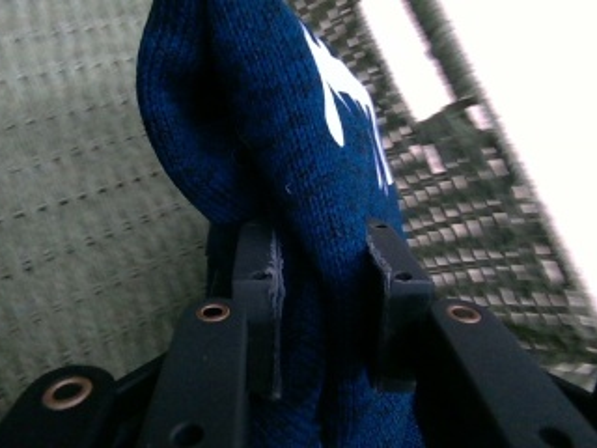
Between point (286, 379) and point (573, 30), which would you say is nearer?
point (286, 379)

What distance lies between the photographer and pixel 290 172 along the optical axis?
0.288 ft

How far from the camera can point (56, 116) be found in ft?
0.734

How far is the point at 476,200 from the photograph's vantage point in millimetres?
226

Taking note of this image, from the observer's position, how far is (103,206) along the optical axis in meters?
0.223

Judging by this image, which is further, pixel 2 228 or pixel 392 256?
pixel 2 228

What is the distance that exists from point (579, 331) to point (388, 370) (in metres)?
0.172

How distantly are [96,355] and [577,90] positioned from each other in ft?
1.718

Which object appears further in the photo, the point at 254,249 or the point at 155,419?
the point at 254,249

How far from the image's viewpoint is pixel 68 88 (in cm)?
23.0

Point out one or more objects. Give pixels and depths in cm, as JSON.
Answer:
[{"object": "blue knit", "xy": [293, 159], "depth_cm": 8.7}]

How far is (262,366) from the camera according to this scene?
0.256ft

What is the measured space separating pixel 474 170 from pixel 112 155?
7.99 inches

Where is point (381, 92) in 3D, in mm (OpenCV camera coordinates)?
(51, -82, 255)

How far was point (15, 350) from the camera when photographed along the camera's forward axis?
0.627 ft

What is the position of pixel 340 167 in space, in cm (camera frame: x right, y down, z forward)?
(0.9, -1.3, 9.1)

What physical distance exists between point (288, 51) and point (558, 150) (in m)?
0.422

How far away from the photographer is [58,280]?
0.206 m
